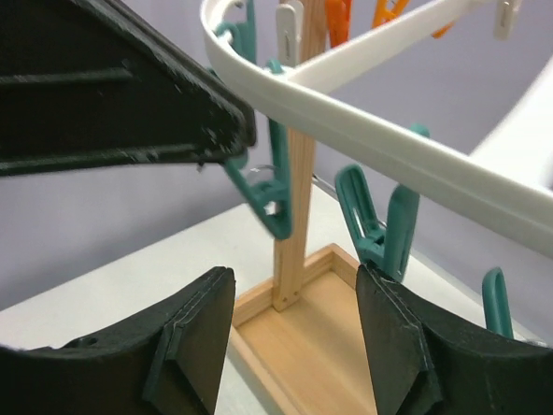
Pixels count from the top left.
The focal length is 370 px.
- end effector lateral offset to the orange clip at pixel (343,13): 4.1 cm right
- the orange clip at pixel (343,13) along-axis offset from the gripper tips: 24.1 cm
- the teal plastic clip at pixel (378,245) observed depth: 13.9 cm
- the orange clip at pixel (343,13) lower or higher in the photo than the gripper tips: higher
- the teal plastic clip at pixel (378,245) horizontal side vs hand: right
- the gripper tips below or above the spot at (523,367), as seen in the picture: above
